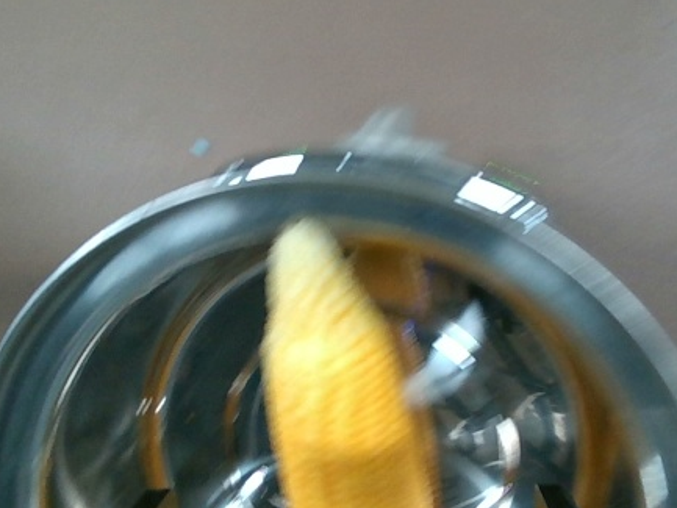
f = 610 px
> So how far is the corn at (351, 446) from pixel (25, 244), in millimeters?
About 238 mm, straight-line.
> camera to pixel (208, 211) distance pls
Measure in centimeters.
20.0 cm from the camera.
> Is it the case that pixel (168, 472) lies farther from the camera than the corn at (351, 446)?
Yes
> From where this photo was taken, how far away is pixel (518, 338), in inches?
About 8.9 in.
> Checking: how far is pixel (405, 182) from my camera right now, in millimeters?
I'd say 188 mm.
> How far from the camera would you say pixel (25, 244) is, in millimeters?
Pixel (25, 244) sits about 346 mm away.
